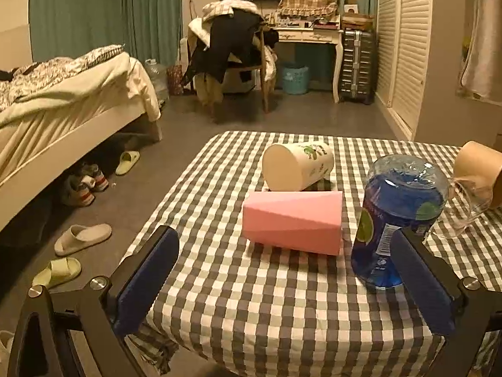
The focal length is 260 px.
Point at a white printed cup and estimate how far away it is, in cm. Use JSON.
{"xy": [296, 165], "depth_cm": 30.2}
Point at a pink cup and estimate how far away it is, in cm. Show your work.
Location: (293, 221)
Opposite edges: (291, 249), (292, 191)
Apparent span = sqrt((292 - 291)^2 + (249 - 191)^2) = 58 px
Real span ≈ 5.6 cm
Distance from the camera = focal length * real span / apparent span = 260 * 5.6 / 58 = 25.1 cm
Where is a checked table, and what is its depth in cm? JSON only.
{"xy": [277, 292], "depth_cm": 20.6}
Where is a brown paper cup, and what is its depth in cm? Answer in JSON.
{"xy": [485, 172], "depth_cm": 28.2}
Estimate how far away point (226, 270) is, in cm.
22.9
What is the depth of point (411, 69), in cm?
148.1
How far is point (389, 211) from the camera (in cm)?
17.5
